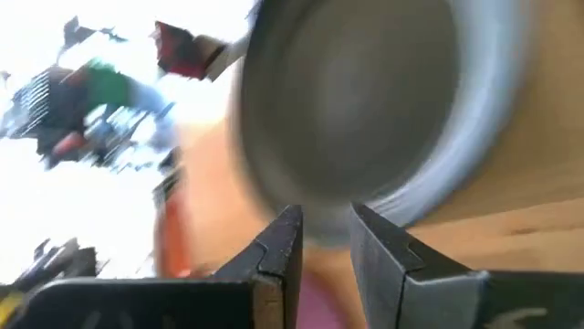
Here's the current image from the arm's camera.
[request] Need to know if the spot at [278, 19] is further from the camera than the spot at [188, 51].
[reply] No.
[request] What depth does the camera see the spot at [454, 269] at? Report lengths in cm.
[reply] 6
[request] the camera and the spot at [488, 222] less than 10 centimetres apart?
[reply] No.
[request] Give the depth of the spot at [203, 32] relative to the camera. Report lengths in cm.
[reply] 249
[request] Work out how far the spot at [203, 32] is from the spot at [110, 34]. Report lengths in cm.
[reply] 70
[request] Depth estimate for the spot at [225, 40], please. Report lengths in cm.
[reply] 228
